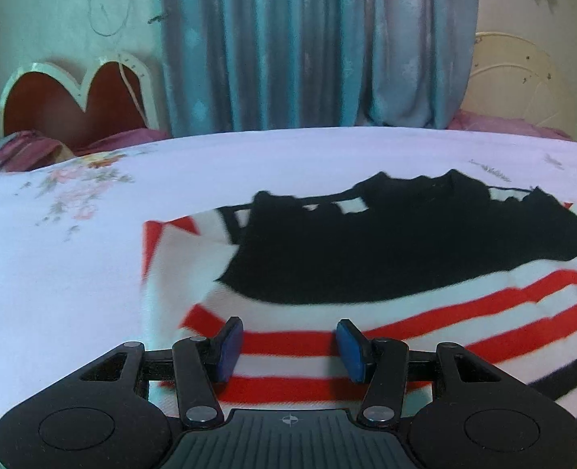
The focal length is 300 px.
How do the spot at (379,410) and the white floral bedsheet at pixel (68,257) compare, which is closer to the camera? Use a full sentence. Comparing the spot at (379,410) with the white floral bedsheet at pixel (68,257), the nearer to the camera is the spot at (379,410).
